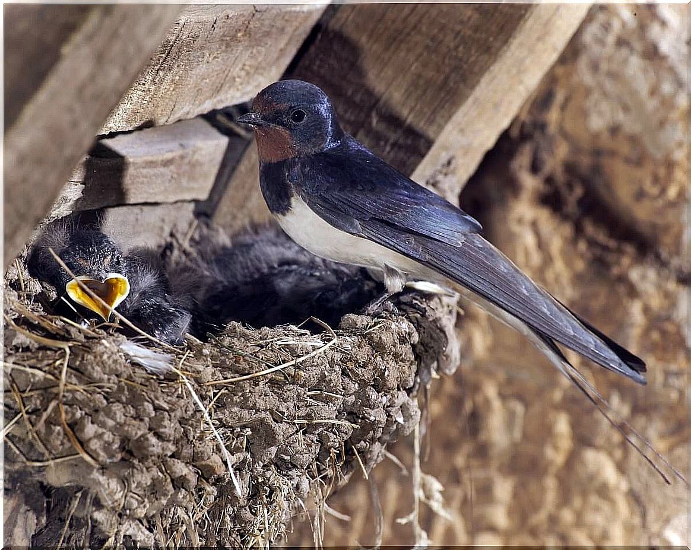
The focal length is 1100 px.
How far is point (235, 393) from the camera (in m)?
0.363
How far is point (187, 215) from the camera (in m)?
0.515
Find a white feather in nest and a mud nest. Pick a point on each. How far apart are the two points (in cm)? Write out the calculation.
White feather in nest: at (148, 358), depth ≈ 34.9 cm
Mud nest: at (205, 423), depth ≈ 35.2 cm
Difference in the image plane ≈ 2.7 cm
Depth difference = 35.2 − 34.9 = 0.3 cm
Distance = √(difference in the image plane² + depth difference²) = √(2.7² + 0.3²) = 2.7 cm
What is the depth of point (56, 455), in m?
0.328
